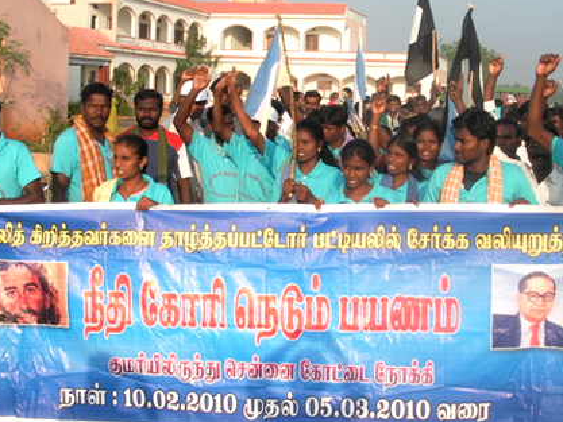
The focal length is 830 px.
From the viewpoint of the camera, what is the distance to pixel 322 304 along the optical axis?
14.0 feet

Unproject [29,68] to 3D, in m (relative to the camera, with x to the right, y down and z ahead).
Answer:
(-6.37, -3.62, 21.40)

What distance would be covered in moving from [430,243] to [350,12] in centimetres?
5222

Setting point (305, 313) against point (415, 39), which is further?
point (415, 39)

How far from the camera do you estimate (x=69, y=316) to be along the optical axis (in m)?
4.52

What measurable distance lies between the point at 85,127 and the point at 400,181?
201 centimetres

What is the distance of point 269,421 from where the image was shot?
168 inches

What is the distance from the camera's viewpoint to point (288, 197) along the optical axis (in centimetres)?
492

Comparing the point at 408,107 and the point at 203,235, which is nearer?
the point at 203,235

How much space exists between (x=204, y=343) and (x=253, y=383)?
331mm

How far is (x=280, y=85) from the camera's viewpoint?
5.54m

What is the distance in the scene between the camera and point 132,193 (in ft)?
15.6

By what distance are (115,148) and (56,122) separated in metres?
15.5

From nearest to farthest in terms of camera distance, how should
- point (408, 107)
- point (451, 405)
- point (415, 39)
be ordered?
point (451, 405), point (415, 39), point (408, 107)

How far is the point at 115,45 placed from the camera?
40.1 metres

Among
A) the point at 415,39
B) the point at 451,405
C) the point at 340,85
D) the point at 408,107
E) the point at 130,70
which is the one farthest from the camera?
the point at 340,85

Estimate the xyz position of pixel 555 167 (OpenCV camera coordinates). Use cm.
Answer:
(178, -28, 525)

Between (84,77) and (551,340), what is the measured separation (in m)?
33.0

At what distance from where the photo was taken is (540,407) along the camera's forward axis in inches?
161

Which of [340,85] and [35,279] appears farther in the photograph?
[340,85]

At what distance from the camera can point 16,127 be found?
20269mm

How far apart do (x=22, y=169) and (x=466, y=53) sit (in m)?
4.04

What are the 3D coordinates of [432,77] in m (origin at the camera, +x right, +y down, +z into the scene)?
(1.52, -1.34, 8.19)
